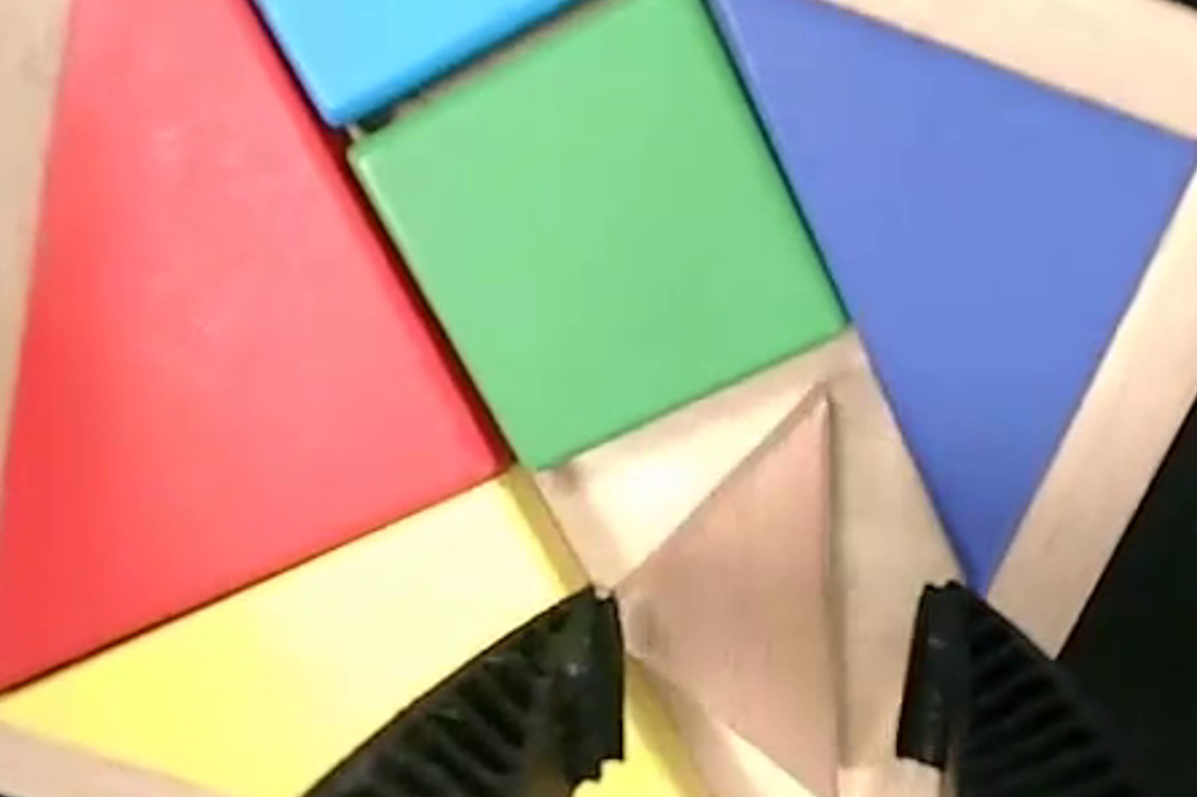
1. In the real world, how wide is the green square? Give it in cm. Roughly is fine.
About 4 centimeters.
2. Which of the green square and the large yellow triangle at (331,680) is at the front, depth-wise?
The green square.
